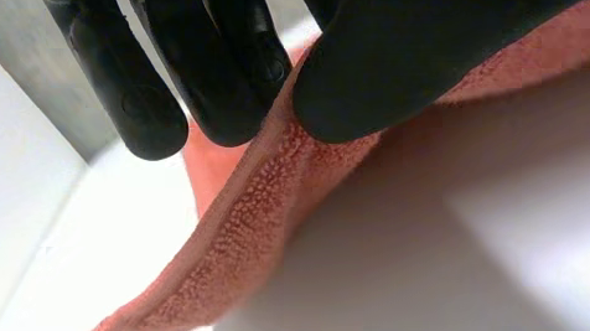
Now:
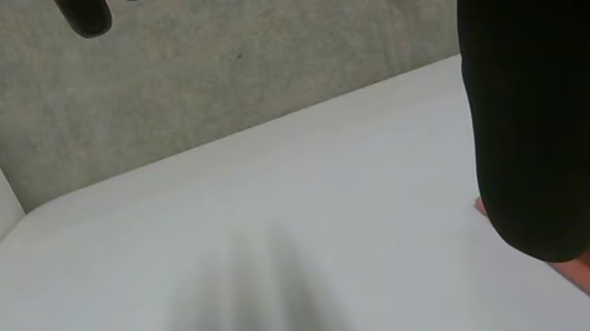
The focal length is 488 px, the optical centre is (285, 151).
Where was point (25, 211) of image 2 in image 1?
[86, 161]
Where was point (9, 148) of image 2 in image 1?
[56, 104]
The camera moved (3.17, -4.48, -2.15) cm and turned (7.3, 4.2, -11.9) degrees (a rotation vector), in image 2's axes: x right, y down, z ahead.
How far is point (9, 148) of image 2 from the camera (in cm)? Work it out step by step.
Same point in image 1: (56, 104)
Lens distortion: small
Corrected for the turn = (56, 104) rotated by (-7.3, -4.2, 11.9) degrees = (22, 114)
Parallax in y = 114 - 148 = -34 px
Pixels from centre = 114 - 151 = -37 px
Depth = (focal length * move down - pixels from centre * move ahead) / parallax = (488 * (-4.48) - (-37) * (-2.15)) / (-34) = (-2186.24 - 79.55) / (-34) = -2265.79 / (-34) = 66.6 cm
